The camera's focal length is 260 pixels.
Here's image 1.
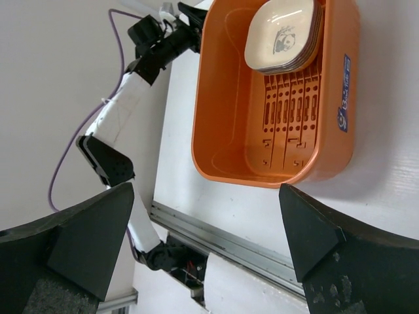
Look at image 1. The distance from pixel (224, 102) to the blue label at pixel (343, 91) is 254 millimeters.
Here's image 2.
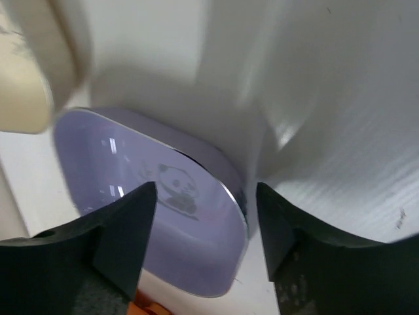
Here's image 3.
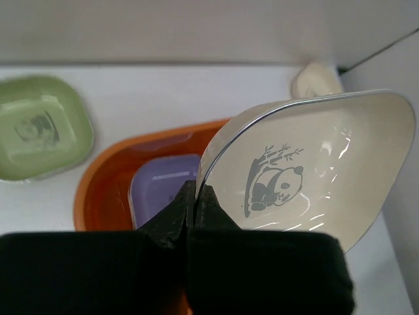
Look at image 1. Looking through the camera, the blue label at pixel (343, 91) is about 385 millimeters away.
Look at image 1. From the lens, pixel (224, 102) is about 568 millimeters away.
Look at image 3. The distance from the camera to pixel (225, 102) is 529 millimeters.
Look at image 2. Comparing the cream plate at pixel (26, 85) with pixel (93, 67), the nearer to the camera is pixel (93, 67).
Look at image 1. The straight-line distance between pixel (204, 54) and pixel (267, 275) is 491 millimeters.
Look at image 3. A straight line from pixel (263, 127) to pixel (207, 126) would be 158 millimeters long.
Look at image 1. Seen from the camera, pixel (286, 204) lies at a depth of 135 millimeters.
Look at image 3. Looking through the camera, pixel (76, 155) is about 389 millimeters away.
